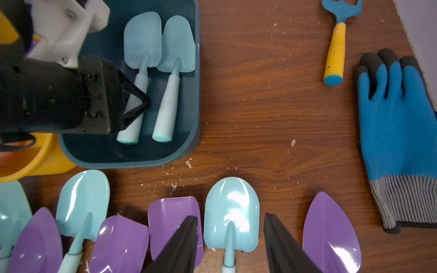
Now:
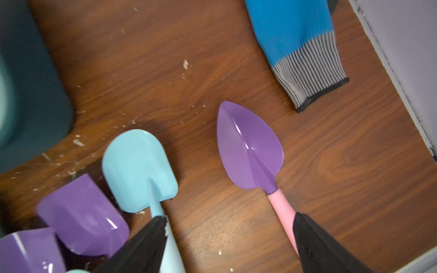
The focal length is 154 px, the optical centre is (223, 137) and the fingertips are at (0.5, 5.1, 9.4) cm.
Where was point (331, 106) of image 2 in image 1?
[418, 240]
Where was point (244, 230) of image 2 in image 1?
out of view
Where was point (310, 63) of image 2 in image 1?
[408, 193]
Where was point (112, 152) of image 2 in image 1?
[218, 188]
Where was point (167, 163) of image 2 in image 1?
[258, 220]
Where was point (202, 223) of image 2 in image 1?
out of view
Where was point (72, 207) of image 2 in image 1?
[169, 218]
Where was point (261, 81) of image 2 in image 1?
[354, 185]
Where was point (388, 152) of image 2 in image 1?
out of view
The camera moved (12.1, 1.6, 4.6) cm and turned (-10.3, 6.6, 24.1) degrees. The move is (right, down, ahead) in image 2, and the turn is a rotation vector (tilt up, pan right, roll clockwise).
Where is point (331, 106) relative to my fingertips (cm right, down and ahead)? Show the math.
Match in image 1: (418, 240)
Lens distortion: small
Corrected for the turn = (418, 240) rotated by (10.3, -6.6, -24.1) degrees = (385, 127)
Parallax in x = 385 - 331 = 54 px
Pixels from centre = 385 - 223 = 162 px
Depth = (focal length * move right - pixels from centre * move ahead) / parallax = (154 * 12.1 - 162 * 4.6) / 54 = (1863.4 - 745.2) / 54 = 1118.2 / 54 = 20.7 cm
Right of the camera ~ 14.5 cm
Down from the camera ~ -3.8 cm
Offset = (right, down, depth) - fingertips = (14.5, -3.8, 20.7) - (0.5, 5.1, 9.4) = (14.0, -8.9, 11.3) cm
Would closing now pinch that exact spot? no
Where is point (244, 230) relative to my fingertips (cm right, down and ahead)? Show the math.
Match in image 1: out of view, so can't triangulate
Depth ~ 19.4 cm
Right of the camera ~ 2.6 cm
Down from the camera ~ 11.1 cm
Offset = (right, down, depth) - fingertips = (2.6, 11.1, 19.4) - (0.5, 5.1, 9.4) = (2.1, 6.0, 10.0) cm
Would closing now pinch that exact spot? no
